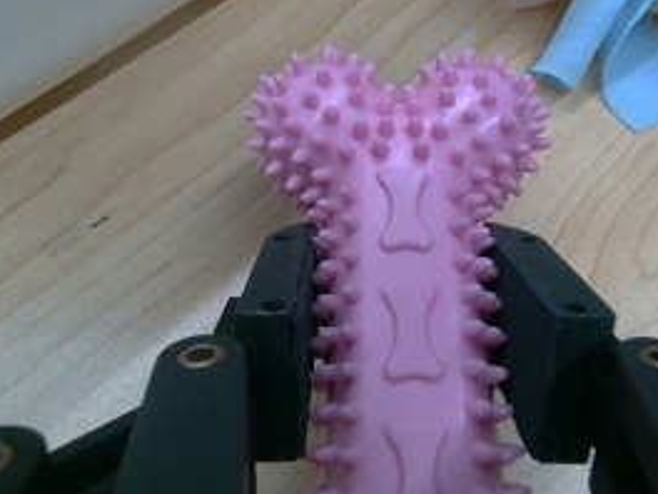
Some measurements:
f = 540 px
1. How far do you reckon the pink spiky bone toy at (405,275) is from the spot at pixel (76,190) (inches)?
About 4.2 inches.
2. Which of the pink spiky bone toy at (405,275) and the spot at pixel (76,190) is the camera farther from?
The spot at pixel (76,190).
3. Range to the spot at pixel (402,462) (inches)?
About 2.5 inches.
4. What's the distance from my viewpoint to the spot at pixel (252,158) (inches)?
About 5.8 inches.
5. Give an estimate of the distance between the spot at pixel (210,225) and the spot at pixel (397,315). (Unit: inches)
About 3.1 inches.
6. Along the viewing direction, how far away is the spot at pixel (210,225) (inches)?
About 5.5 inches.
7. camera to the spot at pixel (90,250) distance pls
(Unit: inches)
About 5.4 inches.
